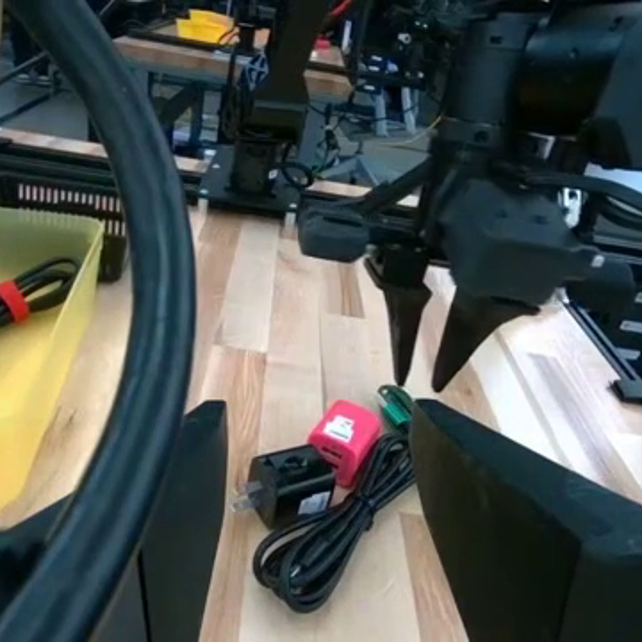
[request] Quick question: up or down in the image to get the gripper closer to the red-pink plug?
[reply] down
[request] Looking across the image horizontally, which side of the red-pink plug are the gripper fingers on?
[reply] left
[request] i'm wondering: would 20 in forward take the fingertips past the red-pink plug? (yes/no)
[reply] yes
